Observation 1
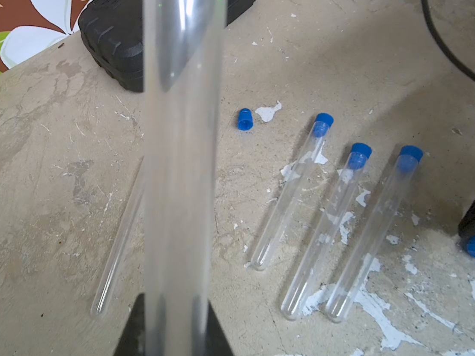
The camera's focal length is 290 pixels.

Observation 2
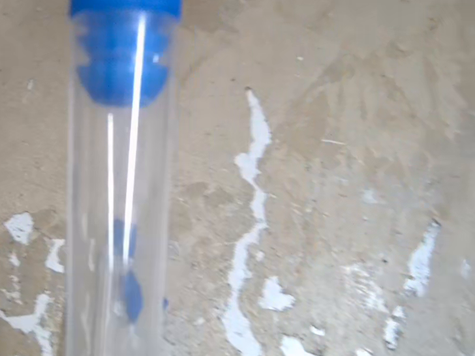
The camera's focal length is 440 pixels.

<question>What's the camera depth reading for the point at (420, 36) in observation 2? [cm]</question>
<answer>31.3 cm</answer>
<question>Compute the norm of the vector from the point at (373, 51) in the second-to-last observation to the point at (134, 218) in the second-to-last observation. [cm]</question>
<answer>32.6 cm</answer>
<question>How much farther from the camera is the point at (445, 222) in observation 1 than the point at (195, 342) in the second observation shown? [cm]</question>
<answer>7.9 cm</answer>
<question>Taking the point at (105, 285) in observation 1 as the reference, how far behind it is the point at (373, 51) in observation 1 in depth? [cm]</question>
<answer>12.3 cm</answer>
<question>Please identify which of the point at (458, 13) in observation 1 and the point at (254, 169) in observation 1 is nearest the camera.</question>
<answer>the point at (254, 169) in observation 1</answer>
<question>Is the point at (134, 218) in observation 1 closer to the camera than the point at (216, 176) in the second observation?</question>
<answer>no</answer>
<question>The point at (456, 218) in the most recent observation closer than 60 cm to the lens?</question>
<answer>yes</answer>
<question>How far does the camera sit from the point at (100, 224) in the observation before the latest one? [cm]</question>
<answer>27.3 cm</answer>
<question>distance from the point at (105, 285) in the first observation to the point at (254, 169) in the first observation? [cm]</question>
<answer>17.5 cm</answer>
